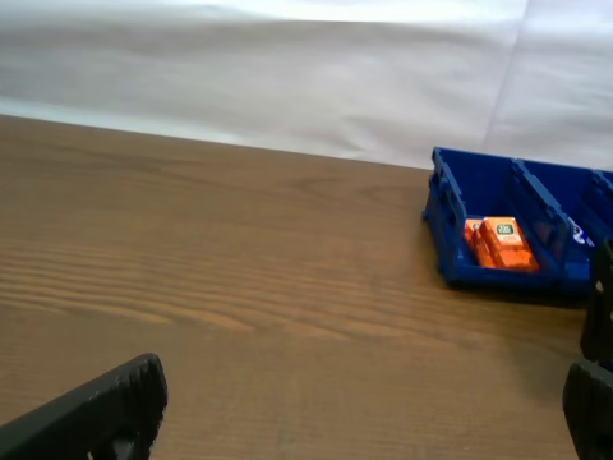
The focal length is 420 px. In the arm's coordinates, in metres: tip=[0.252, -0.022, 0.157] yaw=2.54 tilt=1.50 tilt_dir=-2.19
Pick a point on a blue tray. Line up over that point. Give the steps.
Blue tray: at (528, 196)
Spot straight below the gripper: below the image
Error right in the image: about 0.172 m
Error up in the image: about 0.332 m
Image right, in the arm's axes = (cos(yaw), sin(yaw)) = (cos(2.54), sin(2.54)) = (-0.824, 0.566)
Image up, in the arm's axes = (-sin(yaw), cos(yaw)) = (-0.566, -0.824)
Move = error right * image right + error up * image up = 0.172 * (-0.824, 0.566) + 0.332 * (-0.566, -0.824) = (-0.330, -0.176) m
Goal = tip + move = (0.252, -0.022) + (-0.330, -0.176) = (-0.078, -0.198) m
Distance to move = sqrt((-0.330)^2 + (-0.176)^2) = 0.374 m
Lined up before the move (within 0.02 m)? 0.374 >= 0.02, so no
